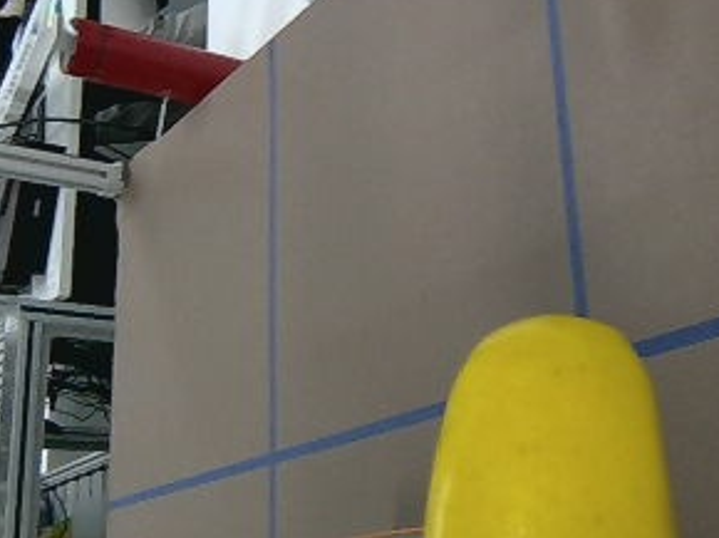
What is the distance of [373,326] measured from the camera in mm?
882

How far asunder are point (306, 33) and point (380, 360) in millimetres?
343

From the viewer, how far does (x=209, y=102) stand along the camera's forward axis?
122.7 cm

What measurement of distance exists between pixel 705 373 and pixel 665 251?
0.074 meters

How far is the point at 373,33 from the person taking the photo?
0.939m

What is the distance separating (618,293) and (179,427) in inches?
25.13

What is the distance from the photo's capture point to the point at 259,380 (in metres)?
1.038

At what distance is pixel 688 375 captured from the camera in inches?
23.47

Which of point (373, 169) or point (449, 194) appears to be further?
point (373, 169)

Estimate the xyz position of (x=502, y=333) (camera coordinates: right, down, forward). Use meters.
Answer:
(0.024, 0.011, 0.191)

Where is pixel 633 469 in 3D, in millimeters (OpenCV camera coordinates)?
(38, 28, 158)

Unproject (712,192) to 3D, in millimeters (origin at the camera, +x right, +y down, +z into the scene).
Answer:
(189, -41, 597)

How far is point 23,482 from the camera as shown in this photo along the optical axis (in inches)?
73.89

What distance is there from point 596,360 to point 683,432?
44.7cm

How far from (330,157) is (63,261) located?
1.090 metres

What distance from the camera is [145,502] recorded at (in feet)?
4.059

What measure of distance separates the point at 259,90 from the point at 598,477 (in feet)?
3.257

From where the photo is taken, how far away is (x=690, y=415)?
0.593m

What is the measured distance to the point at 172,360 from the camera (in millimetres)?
1222
